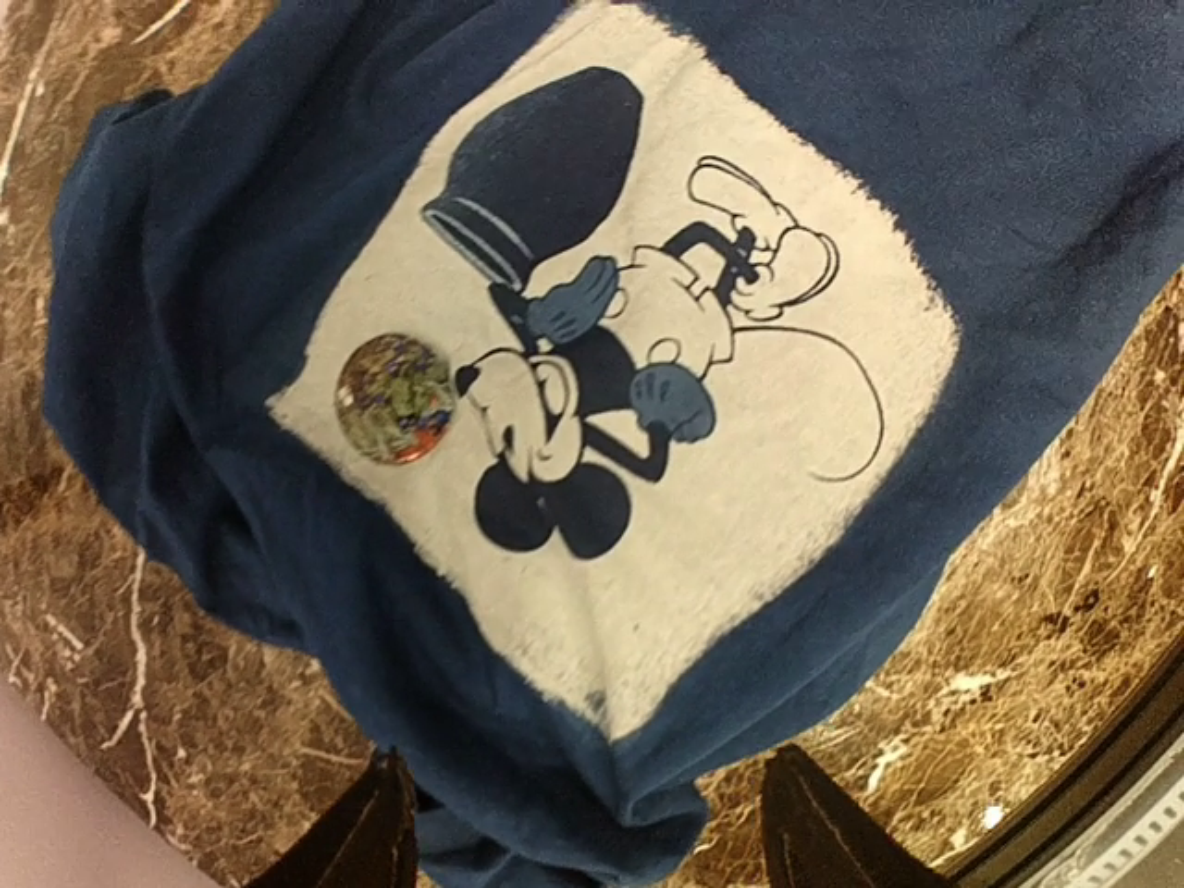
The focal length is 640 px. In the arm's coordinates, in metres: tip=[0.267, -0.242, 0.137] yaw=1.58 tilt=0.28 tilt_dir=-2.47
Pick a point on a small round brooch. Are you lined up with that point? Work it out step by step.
Small round brooch: pixel (394, 398)
Going straight down, the gripper lands at: (643, 573)
Gap right in the picture ≈ -0.083 m
Gap up in the picture ≈ 0.048 m
Picture right, in the arm's axes = (cos(yaw), sin(yaw)) = (cos(1.58), sin(1.58)) = (-0.009, 1.000)
Picture up, in the arm's axes = (-sin(yaw), cos(yaw)) = (-1.000, -0.009)
Move = gap right × picture right + gap up × picture up = -0.083 × (-0.009, 1.000) + 0.048 × (-1.000, -0.009) = (-0.047, -0.083) m
Goal = tip + move = (0.267, -0.242) + (-0.047, -0.083) = (0.220, -0.325) m
Length of the move = √((-0.047)² + (-0.083)²) = 0.095 m
Lined up (within 0.02 m)? 0.095 ≥ 0.02, so no
